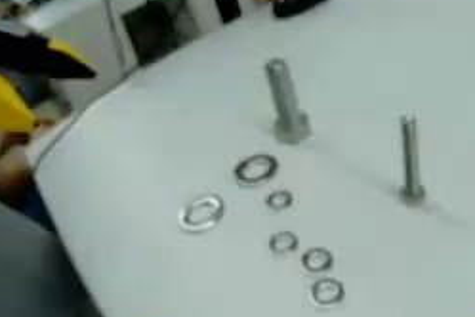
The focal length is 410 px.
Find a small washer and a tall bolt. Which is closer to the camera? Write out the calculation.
Small washer: pixel (315, 258), depth ≈ 23.5 cm
Tall bolt: pixel (290, 121), depth ≈ 32.8 cm
Comparison: 23.5 < 32.8
Closer: small washer
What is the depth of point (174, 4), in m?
2.070
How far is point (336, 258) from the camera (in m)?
0.231
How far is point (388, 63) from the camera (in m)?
0.407
